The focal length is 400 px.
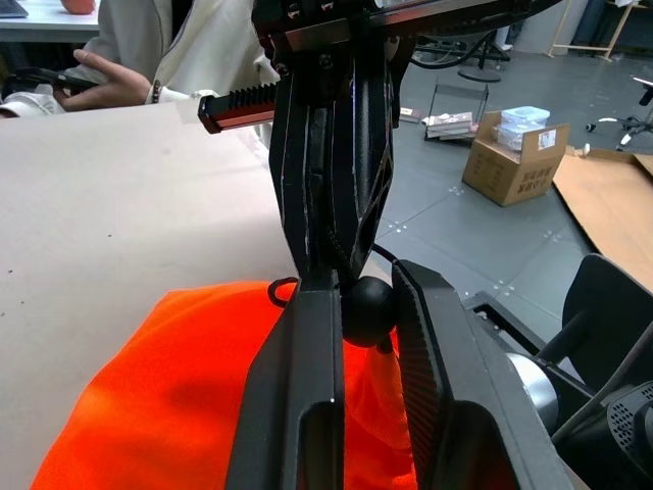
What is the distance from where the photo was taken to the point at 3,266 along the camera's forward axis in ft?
0.91

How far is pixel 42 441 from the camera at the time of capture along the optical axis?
18.3 centimetres

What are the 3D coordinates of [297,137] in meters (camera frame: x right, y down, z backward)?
(-0.009, -0.032, -0.118)

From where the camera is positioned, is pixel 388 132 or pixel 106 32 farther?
pixel 106 32

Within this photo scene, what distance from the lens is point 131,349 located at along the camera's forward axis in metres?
0.21

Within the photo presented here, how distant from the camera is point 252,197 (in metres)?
0.37

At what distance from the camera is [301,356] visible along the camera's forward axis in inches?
2.61

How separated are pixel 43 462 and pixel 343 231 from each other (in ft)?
0.58

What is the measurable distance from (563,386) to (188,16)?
787 mm

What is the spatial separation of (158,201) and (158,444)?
0.766ft

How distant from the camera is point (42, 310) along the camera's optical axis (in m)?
0.25

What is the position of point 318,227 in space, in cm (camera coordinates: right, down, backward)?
(-0.2, -0.5, -10.7)

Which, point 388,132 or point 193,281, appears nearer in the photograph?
point 388,132

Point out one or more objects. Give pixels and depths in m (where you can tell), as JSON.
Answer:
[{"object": "person", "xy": [154, 60]}, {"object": "small black ball", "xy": [366, 305], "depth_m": 0.094}]

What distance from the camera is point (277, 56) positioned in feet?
0.42

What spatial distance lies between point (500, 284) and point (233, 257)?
138.4cm

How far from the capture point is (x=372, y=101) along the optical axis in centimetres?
11.4

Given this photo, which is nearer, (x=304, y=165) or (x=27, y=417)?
(x=304, y=165)
